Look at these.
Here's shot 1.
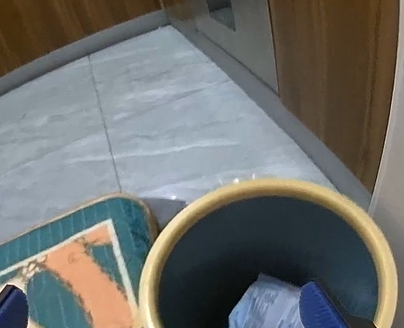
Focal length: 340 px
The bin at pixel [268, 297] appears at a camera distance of 44.4 centimetres.
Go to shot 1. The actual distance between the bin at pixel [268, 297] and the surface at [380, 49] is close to 37.0 centimetres.
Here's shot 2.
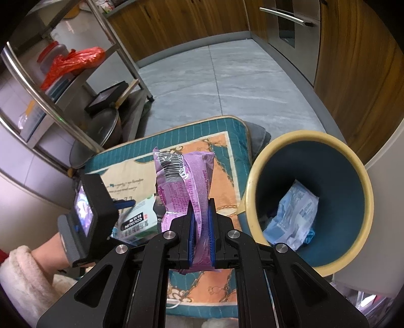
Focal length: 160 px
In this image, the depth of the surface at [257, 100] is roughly 65.4 centimetres.
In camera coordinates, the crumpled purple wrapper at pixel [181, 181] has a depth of 11.3 centimetres.
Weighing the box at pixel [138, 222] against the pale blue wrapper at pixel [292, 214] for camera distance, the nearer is the box.
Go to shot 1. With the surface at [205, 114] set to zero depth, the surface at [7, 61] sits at 44.5 centimetres.
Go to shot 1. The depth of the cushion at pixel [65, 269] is 39.1 centimetres.
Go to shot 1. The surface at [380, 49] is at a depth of 39.5 centimetres.
